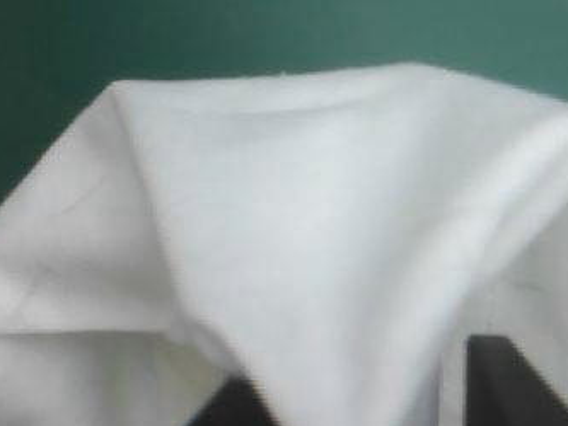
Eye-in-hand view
Estimate depth: the spot at (493, 356). (Unit: cm) No need to be exact. Format: JSON -> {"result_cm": 11}
I'd like the distance from the camera to the spot at (5, 53). (Unit: cm) No need to be exact. Format: JSON -> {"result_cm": 20}
At what distance from the camera does the spot at (509, 87) appear (cm)? No need to be exact. Format: JSON -> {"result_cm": 19}
Can you tell how far the spot at (398, 60) is from the camera (cm)? No need to be exact. Format: JSON -> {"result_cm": 19}
